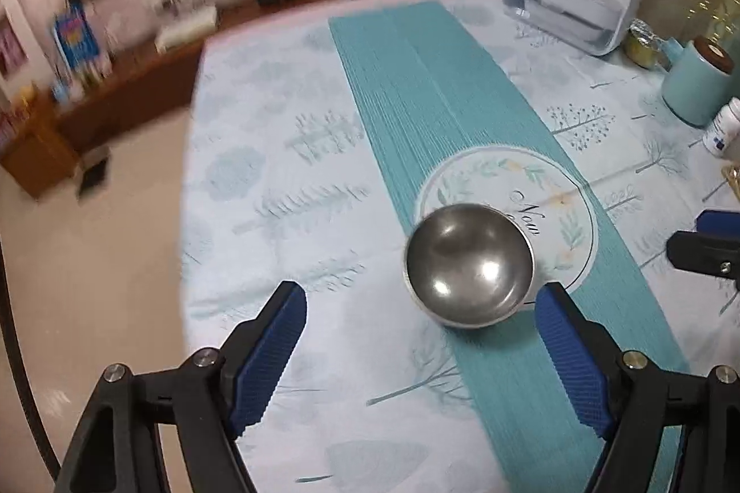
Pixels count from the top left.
**Estimate the camera's range to the teal runner. Give it in centimeters. Roughly is fine. Write numbers in words.**
forty-seven centimetres

**7 centimetres: is the small steel bowl wider than that?**
yes

**depth from camera for the small steel bowl
Give it in centimeters. Roughly is fine. Write numbers in words.**
thirty-one centimetres

